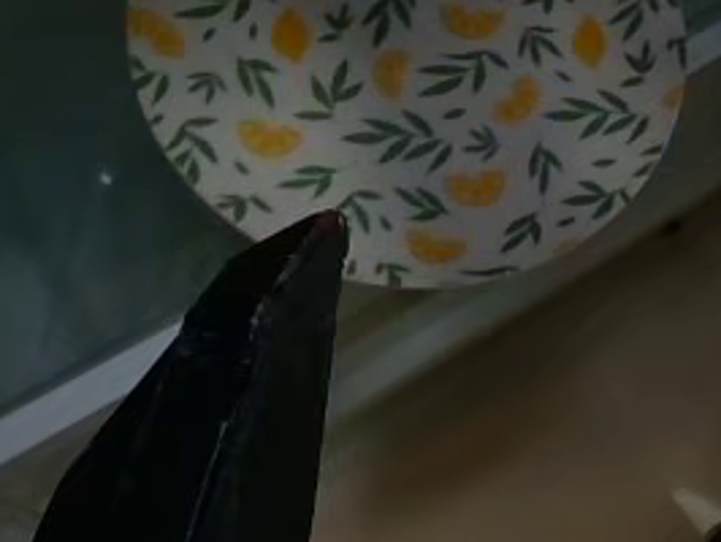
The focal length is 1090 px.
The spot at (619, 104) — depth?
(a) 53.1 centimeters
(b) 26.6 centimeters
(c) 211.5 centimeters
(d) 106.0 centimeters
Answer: (b)
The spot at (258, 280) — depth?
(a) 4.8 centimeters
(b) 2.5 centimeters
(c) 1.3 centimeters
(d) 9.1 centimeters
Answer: (d)
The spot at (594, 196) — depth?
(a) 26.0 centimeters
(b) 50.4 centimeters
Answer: (a)
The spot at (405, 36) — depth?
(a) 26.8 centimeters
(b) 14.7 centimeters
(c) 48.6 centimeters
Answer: (a)
